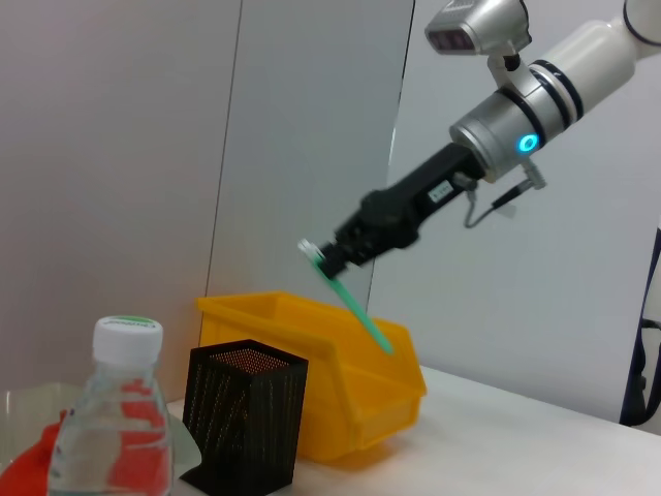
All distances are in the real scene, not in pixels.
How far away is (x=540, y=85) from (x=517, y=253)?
49.5 centimetres

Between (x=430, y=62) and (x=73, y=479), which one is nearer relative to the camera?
(x=73, y=479)

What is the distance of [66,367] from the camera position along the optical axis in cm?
57.2

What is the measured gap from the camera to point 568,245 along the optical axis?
0.93 metres

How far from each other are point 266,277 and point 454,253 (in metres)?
0.35

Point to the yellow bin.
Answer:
(352, 383)

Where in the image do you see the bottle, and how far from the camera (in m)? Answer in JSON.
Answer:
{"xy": [114, 424], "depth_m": 0.305}

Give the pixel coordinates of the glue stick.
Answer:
[347,298]

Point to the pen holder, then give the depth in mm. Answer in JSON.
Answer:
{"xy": [246, 413], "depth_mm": 483}

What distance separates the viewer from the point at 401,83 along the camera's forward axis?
102.0cm

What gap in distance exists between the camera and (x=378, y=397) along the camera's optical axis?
2.238ft

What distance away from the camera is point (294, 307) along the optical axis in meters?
0.76

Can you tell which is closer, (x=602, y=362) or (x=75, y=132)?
(x=75, y=132)

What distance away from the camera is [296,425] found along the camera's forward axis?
53.6cm

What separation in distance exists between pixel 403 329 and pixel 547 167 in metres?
0.41

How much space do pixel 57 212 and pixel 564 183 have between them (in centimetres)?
70.3

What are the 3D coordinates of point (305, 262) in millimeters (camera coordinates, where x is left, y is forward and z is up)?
(26, 873, -17)

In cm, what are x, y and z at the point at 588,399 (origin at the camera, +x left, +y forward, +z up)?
(-38.6, 92.6, -21.7)

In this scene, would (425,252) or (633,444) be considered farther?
(425,252)

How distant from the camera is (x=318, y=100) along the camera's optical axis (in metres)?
0.83

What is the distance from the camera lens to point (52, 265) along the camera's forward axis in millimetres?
540
